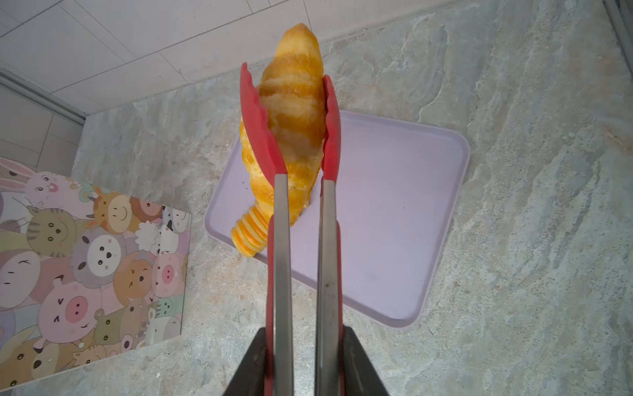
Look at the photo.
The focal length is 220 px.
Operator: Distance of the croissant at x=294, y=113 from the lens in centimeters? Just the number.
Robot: 12.4
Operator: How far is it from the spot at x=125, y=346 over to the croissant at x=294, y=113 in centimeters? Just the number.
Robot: 37.7
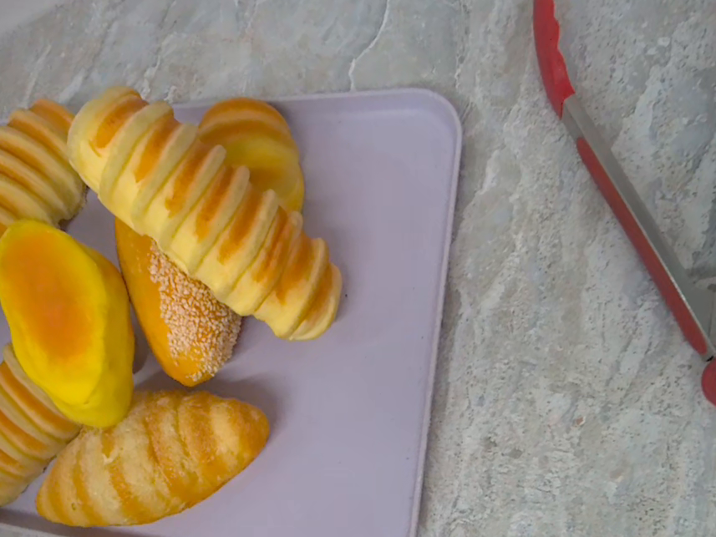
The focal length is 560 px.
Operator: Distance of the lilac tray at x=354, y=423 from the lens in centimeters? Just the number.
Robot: 29.3
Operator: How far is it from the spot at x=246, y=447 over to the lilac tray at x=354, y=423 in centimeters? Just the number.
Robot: 5.9
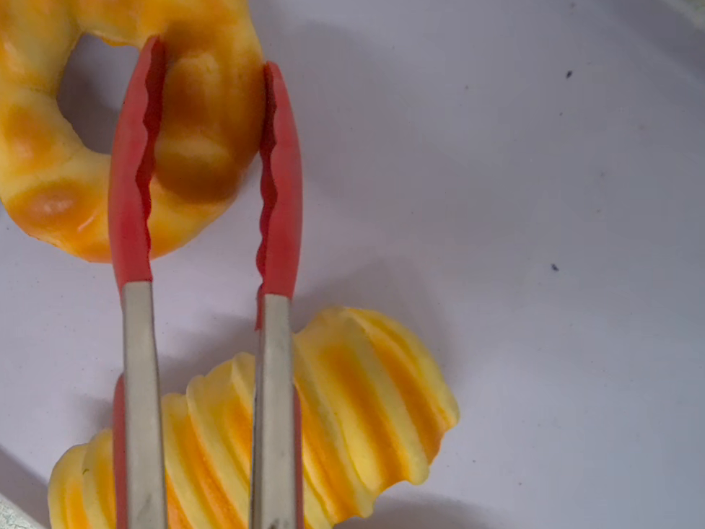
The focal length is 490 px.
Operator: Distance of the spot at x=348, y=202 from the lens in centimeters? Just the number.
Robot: 19.7
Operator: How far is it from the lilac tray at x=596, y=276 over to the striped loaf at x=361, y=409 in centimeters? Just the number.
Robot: 10.6
